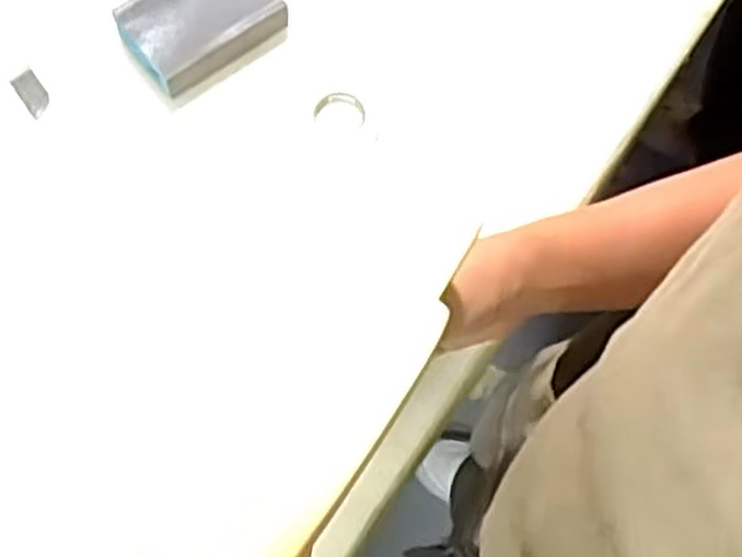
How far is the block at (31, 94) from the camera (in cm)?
57.5
